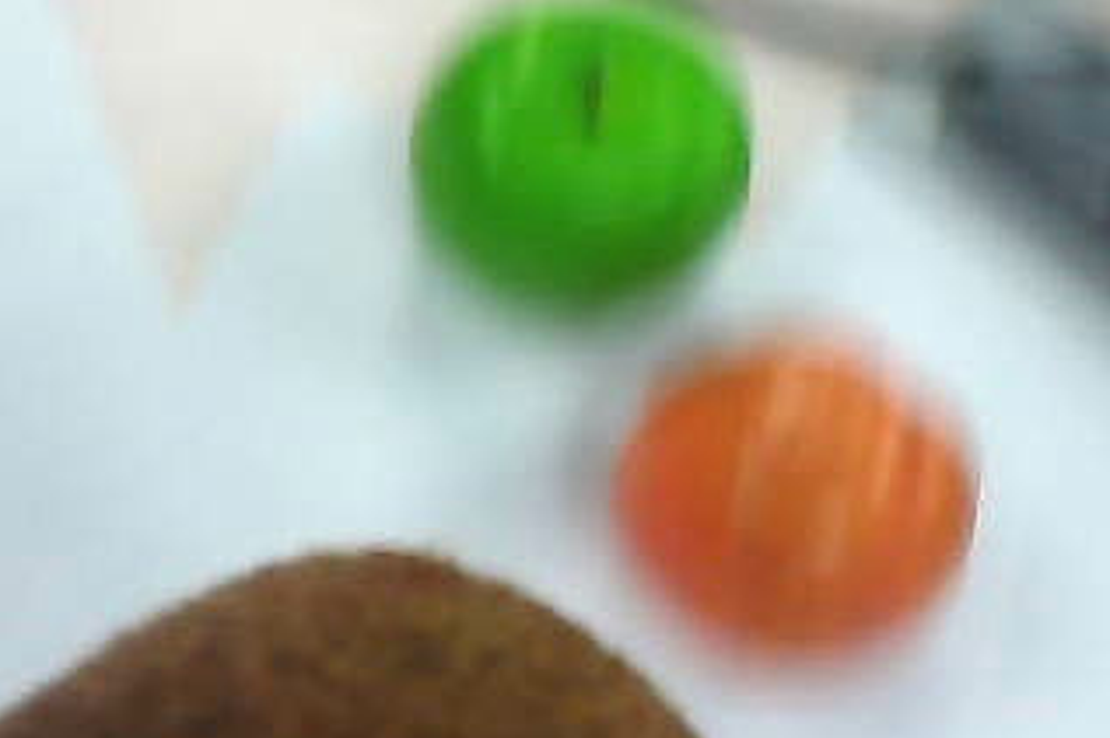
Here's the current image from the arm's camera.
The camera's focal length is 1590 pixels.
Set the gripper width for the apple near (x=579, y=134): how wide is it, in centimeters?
8 centimeters
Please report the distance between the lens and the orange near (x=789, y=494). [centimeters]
31 centimeters
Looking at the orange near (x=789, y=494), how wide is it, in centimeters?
7 centimeters
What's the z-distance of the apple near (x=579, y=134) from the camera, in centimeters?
35 centimeters
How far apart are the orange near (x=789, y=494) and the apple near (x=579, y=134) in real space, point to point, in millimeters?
93 millimeters
